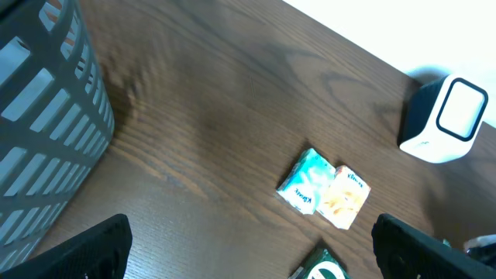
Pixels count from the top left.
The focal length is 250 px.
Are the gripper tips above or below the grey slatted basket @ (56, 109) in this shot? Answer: below
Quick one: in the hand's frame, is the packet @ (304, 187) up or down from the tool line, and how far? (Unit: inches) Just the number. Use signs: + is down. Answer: 5.0
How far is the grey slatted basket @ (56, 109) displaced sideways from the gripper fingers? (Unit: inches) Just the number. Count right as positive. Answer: -5.6
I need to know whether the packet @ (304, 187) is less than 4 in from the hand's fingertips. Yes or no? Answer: no
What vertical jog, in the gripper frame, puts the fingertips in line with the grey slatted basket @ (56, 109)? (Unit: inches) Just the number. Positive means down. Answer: -0.5
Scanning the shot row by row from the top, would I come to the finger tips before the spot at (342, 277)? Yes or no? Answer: yes
